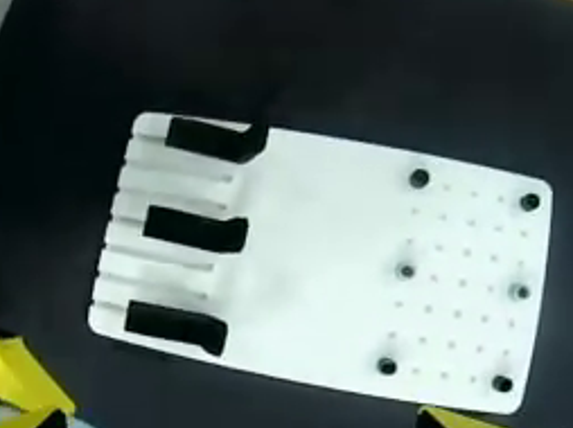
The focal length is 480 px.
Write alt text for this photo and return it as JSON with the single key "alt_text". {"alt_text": "A white board with three black pieces in slots at one end and six dark pegs at the other, on a dark surface."}
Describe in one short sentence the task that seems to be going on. Black pieces seem to be being placed into or taken from the slots of a white board.
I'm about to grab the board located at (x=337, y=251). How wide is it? 159 mm.
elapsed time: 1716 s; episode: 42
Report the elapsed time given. 1716 s
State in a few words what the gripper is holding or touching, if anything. Nothing that can be seen
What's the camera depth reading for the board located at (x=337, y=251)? 298 mm.
